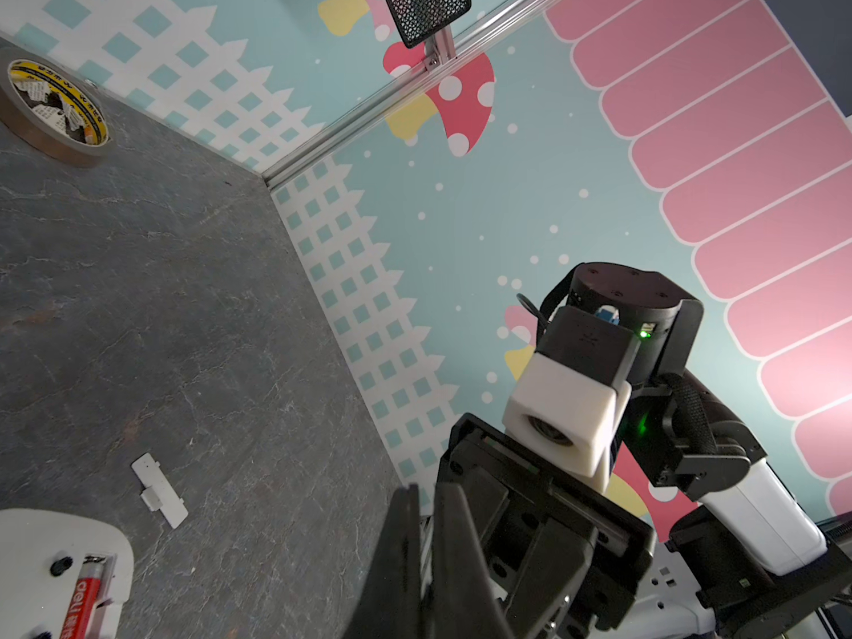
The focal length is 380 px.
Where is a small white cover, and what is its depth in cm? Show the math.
Position in the image: (159, 489)
Edges: (136, 459), (179, 525)
Size in the image = sqrt((179 - 136)^2 + (525 - 459)^2) = 79 px
Real size: about 5.8 cm
Depth = focal length * real size / size in the image = 380 * 5.8 / 79 = 27.9 cm
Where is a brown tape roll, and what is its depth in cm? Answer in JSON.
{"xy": [44, 108], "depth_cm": 34.2}
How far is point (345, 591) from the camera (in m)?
0.431
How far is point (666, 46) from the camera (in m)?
0.701
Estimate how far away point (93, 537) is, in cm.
21.5
